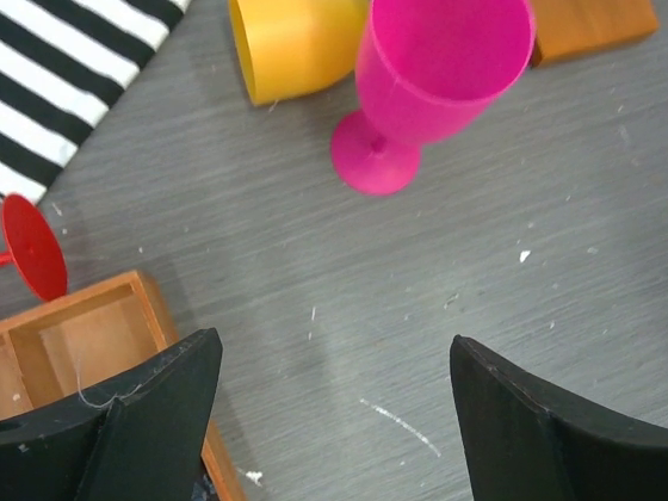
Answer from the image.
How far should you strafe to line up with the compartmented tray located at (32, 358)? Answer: Something like 20.2 centimetres left.
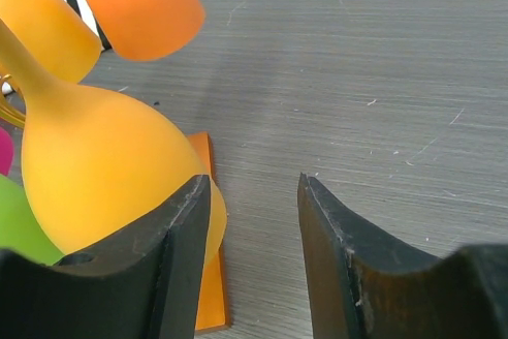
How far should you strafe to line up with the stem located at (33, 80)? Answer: Something like 7.9 centimetres left.
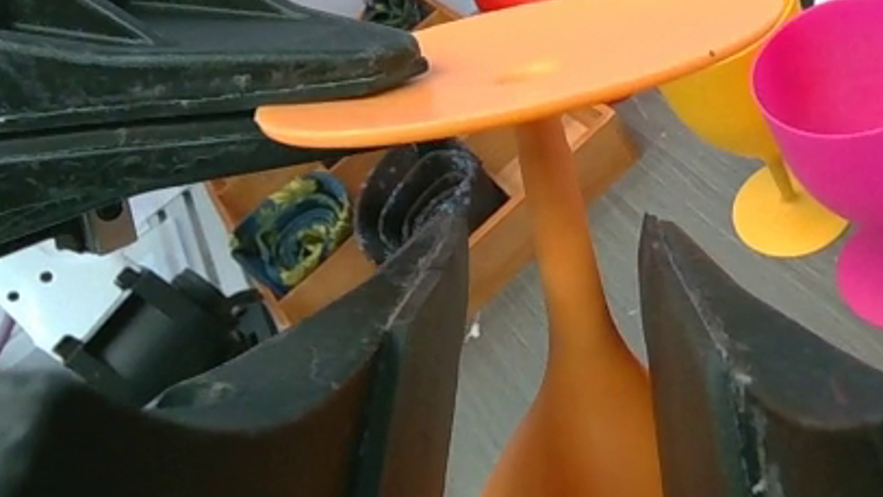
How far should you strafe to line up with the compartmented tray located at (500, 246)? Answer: Something like 3.9 centimetres left.
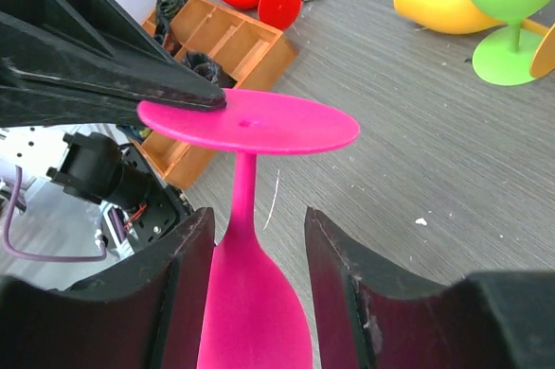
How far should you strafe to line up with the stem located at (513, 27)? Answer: Something like 23.6 centimetres right.
